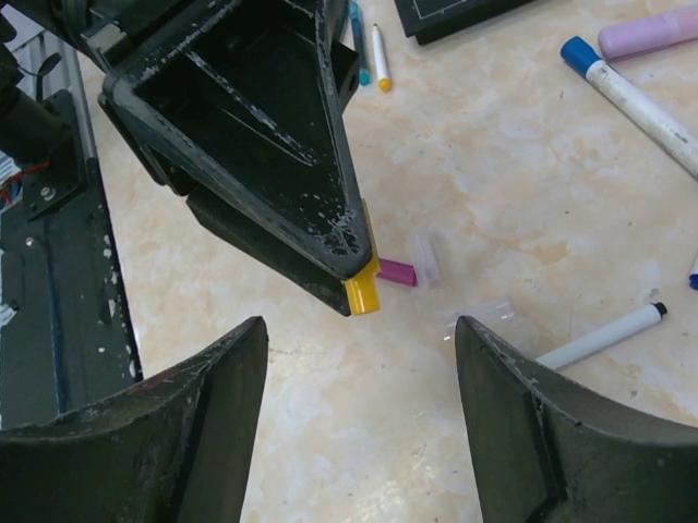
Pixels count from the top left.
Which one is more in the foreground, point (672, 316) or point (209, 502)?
It looks like point (209, 502) is nearer.
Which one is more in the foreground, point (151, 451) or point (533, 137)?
It looks like point (151, 451) is nearer.
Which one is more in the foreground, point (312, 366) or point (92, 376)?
It looks like point (312, 366) is nearer.
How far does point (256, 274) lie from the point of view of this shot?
Maybe 35.1 cm.
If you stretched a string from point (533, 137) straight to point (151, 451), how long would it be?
31.1 cm or so.
